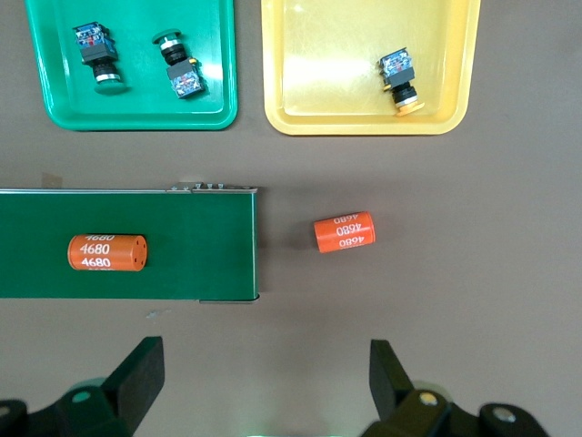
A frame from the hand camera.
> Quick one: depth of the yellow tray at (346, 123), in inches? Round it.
19 inches.
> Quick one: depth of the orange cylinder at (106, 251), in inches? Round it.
17 inches.
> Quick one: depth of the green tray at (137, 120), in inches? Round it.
19 inches.
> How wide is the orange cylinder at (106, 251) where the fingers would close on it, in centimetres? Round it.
4 centimetres.
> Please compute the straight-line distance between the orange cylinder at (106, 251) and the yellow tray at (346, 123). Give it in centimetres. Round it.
35 centimetres.
